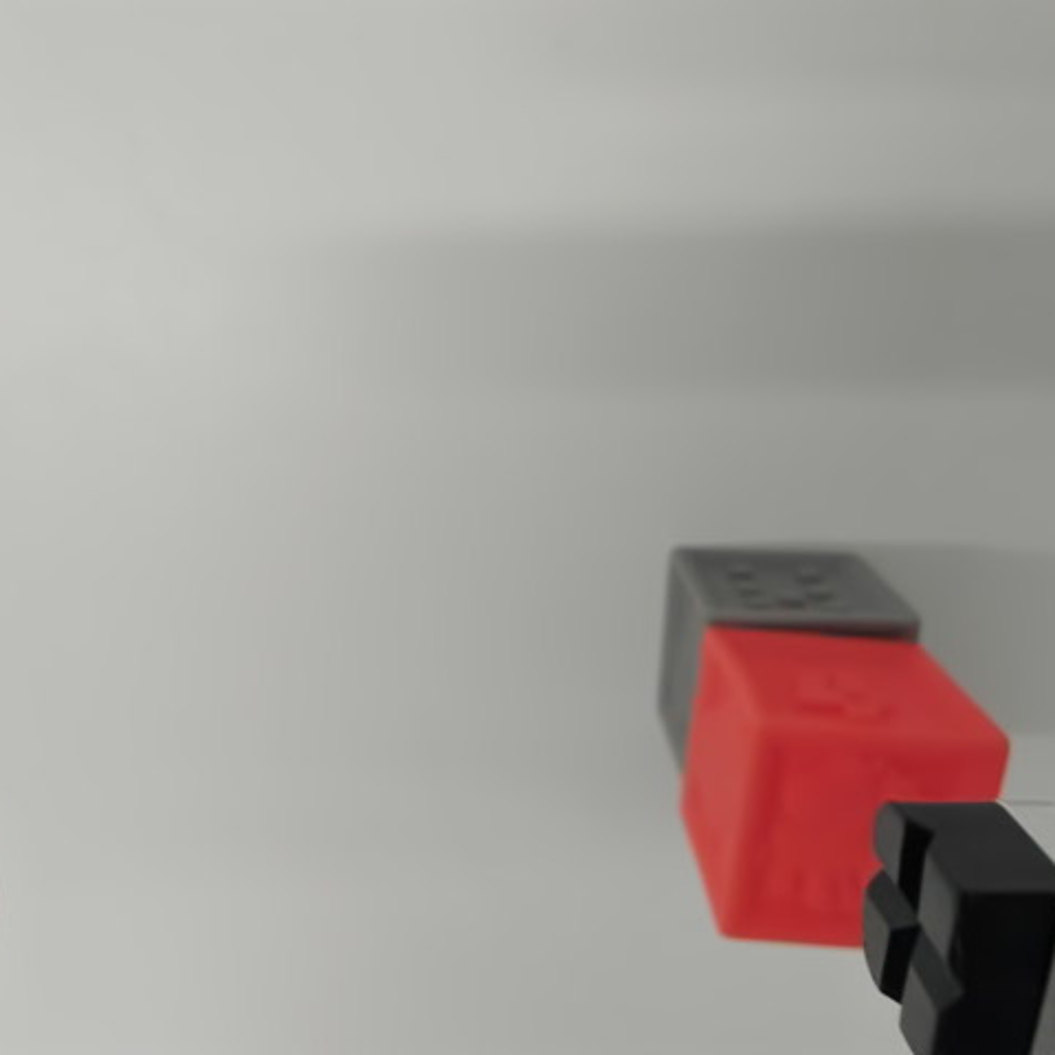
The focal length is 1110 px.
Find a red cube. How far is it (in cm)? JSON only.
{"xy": [816, 726], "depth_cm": 23.8}
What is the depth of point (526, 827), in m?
0.361
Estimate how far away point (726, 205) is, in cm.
30.3
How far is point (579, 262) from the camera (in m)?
0.309
